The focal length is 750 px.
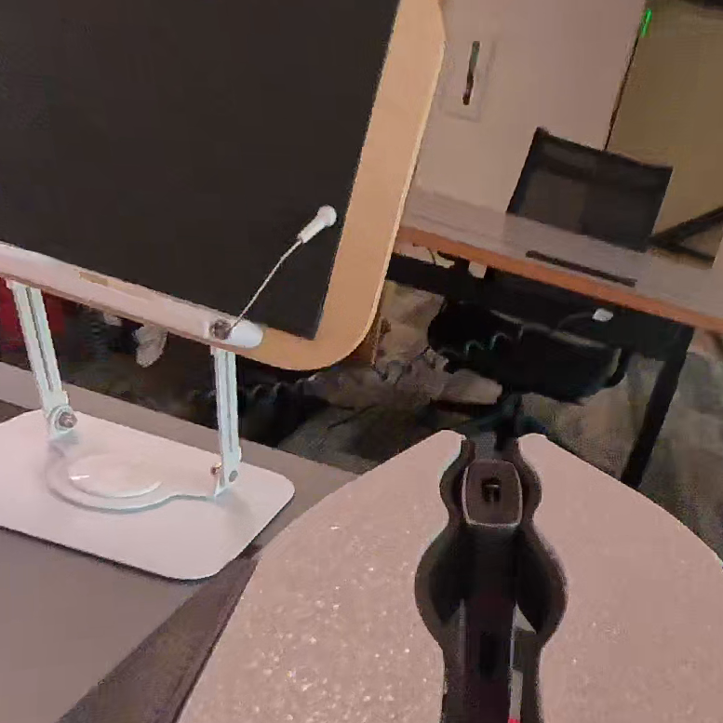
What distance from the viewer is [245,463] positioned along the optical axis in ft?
2.11

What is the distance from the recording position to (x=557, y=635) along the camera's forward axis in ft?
0.26

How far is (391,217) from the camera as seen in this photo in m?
0.45

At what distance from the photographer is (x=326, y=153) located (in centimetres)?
45.8

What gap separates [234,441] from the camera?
1.859ft

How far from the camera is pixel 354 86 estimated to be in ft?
1.49

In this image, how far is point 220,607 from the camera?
0.09m

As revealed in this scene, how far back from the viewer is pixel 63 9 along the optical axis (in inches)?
19.80
